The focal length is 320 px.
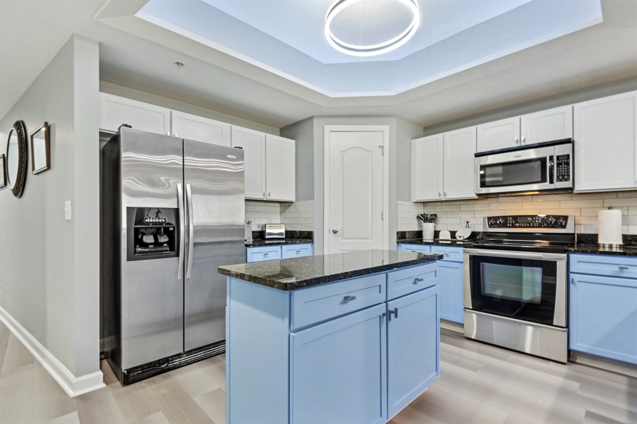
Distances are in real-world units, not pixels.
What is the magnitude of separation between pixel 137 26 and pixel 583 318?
154 inches

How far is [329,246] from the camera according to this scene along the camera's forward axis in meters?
3.93

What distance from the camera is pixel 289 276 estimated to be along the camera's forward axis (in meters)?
1.35

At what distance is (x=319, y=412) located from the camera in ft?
4.48

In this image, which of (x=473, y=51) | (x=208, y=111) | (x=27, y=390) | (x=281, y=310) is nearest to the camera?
(x=281, y=310)

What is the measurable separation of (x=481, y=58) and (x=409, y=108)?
102 cm

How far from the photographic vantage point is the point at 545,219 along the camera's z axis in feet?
10.7

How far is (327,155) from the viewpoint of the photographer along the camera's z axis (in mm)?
3957

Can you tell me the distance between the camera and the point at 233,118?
13.0 feet

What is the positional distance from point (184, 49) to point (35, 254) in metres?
2.28

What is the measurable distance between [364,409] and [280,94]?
111 inches

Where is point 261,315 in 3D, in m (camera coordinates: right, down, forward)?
(-0.24, 0.45, 1.40)

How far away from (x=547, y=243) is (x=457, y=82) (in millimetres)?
1762

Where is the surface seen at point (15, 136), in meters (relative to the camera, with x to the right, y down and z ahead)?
(-3.14, -0.78, 3.36)

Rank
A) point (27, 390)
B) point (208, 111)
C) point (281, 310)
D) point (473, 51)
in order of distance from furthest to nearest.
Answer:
point (208, 111) → point (473, 51) → point (27, 390) → point (281, 310)

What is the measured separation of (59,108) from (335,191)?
106 inches

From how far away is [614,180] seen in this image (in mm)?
2693

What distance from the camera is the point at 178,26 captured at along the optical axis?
2.30 m

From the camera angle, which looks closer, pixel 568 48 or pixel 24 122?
pixel 568 48

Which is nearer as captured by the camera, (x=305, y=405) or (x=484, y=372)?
(x=305, y=405)

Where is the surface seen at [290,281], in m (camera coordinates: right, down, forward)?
(-0.11, 0.27, 1.26)

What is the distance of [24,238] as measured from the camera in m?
3.19
